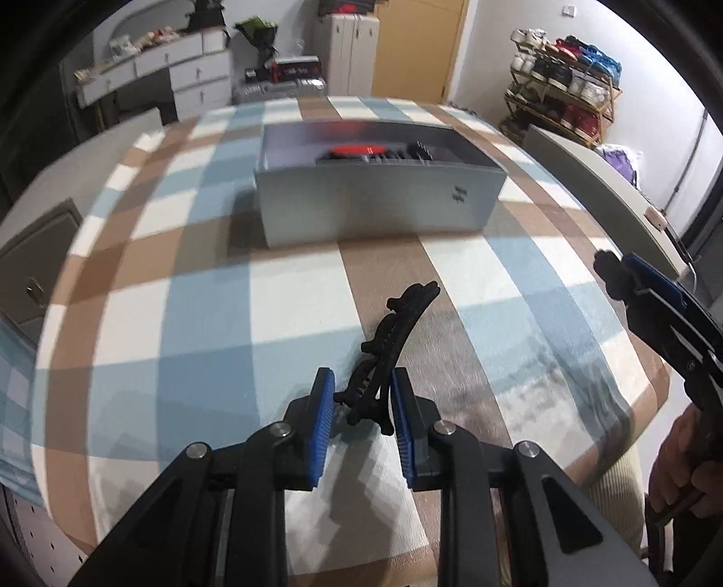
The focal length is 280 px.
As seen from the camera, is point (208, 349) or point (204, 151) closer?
point (208, 349)

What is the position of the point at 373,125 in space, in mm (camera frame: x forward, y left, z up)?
(212, -10, 165)

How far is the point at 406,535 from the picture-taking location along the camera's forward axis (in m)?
0.098

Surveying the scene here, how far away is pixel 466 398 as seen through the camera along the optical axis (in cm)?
14.2

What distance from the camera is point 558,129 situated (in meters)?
1.023

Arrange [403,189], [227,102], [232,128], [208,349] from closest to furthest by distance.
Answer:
[208,349]
[403,189]
[232,128]
[227,102]

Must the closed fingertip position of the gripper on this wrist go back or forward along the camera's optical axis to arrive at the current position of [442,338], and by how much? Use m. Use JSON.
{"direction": "forward", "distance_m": 0.031}

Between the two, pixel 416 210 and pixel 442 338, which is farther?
pixel 416 210

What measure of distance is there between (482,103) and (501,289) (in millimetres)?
2361

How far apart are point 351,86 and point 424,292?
1.703 m

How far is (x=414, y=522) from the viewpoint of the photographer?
10.2 centimetres

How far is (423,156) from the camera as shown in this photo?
0.674 ft

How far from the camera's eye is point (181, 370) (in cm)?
13.2

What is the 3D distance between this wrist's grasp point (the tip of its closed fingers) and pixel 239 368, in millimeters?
67

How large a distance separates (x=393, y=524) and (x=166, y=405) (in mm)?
133

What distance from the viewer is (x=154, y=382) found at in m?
0.125

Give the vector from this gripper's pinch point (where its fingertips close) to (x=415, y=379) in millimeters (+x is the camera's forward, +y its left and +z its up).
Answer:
(15, -29, -3)

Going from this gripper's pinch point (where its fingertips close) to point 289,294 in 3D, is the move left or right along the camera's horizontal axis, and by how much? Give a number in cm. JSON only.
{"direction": "left", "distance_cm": 4.5}

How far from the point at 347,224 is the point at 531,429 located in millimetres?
179

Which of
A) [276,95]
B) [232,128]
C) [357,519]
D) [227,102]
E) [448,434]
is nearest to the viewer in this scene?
[448,434]

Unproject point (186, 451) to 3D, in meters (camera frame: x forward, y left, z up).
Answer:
(0.062, 0.052, -0.042)

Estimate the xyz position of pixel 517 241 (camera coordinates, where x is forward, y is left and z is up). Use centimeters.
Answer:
(22.9, -14.6, 6.4)

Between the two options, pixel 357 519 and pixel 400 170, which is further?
pixel 400 170

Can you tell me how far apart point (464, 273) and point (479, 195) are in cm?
6.3

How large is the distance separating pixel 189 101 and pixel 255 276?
1652 millimetres

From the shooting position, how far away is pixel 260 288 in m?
0.169

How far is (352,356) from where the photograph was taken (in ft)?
0.492
